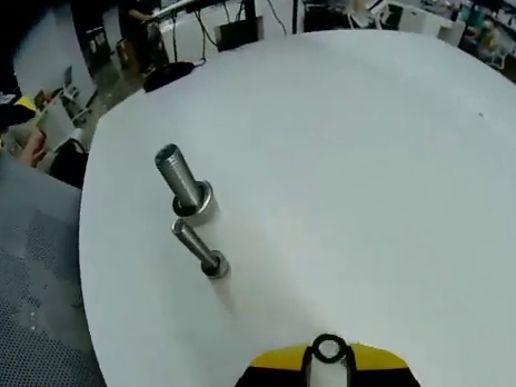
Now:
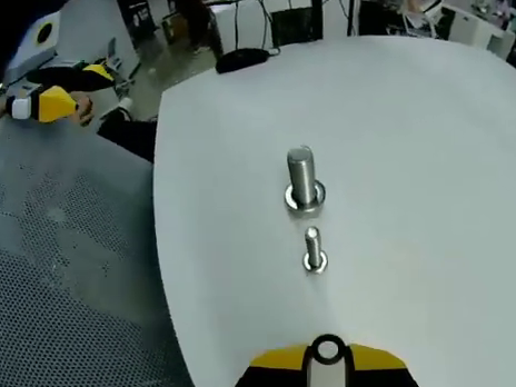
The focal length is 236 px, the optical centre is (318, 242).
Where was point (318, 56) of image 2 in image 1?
[242, 59]
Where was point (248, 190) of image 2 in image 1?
[152, 203]
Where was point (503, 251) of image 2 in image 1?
[450, 228]
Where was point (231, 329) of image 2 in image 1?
[138, 349]
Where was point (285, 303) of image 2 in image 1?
[181, 317]
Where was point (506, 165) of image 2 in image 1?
[447, 133]
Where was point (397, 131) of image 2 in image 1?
[310, 116]
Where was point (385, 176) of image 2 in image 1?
[290, 163]
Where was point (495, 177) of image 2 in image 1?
[433, 147]
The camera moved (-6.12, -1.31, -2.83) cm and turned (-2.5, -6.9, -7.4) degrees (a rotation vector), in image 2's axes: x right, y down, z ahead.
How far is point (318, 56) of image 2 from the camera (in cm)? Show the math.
In image 1: (242, 59)
Lens distortion: too large to triangulate
Depth by eye ≈ 37.0 cm
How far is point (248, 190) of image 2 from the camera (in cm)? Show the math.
In image 1: (152, 203)
Lens distortion: too large to triangulate
Depth by eye ≈ 23.2 cm
